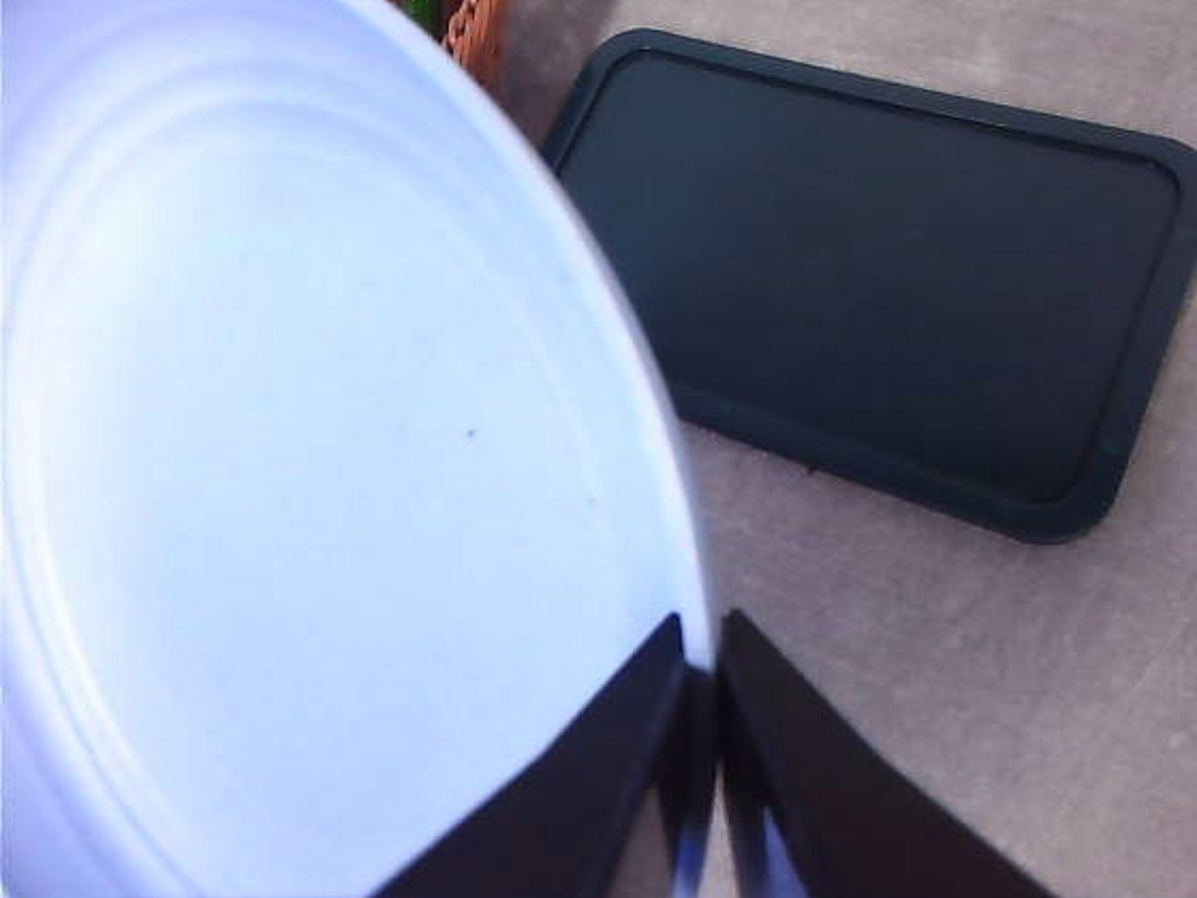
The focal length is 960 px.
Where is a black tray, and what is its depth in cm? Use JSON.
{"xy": [909, 289], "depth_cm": 37.3}
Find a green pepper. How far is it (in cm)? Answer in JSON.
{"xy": [424, 1], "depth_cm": 42.6}
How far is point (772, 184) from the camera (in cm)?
40.3
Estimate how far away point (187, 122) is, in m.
0.16
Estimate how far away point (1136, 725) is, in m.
0.31
